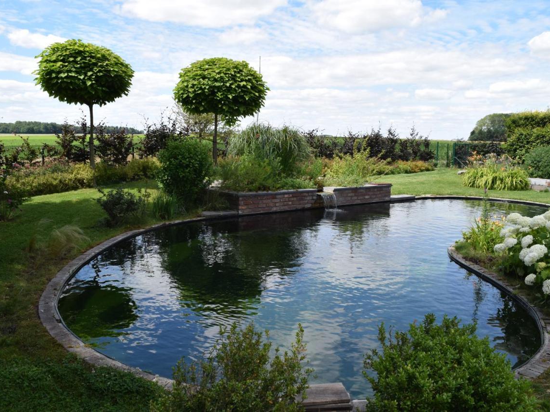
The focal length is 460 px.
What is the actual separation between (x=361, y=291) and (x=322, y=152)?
1850cm

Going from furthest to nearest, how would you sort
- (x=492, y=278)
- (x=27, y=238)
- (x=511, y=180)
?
(x=511, y=180)
(x=27, y=238)
(x=492, y=278)

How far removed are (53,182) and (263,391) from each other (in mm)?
11746

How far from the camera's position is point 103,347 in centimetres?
413

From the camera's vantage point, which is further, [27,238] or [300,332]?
[27,238]

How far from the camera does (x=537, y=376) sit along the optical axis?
12.0ft

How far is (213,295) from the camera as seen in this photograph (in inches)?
215

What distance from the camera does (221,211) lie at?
10829mm

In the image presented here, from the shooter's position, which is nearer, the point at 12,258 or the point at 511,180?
the point at 12,258

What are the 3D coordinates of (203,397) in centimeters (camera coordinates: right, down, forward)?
(-36, 96, 232)

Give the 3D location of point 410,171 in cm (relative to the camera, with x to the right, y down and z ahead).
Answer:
(661, -167, 2252)

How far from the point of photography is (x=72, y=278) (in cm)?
610

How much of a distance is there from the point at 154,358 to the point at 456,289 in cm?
385

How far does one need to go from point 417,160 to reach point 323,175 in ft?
36.7

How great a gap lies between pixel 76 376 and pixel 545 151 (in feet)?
58.7

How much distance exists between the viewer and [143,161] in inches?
599

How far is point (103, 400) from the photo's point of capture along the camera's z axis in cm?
314

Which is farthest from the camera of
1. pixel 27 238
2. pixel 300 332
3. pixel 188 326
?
pixel 27 238

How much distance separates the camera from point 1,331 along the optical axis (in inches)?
168

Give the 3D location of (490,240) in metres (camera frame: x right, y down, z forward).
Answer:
(3.31, 0.53, 7.13)

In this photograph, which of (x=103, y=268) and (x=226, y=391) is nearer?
(x=226, y=391)

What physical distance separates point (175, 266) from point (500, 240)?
4.86m

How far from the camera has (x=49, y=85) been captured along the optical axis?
1306 cm
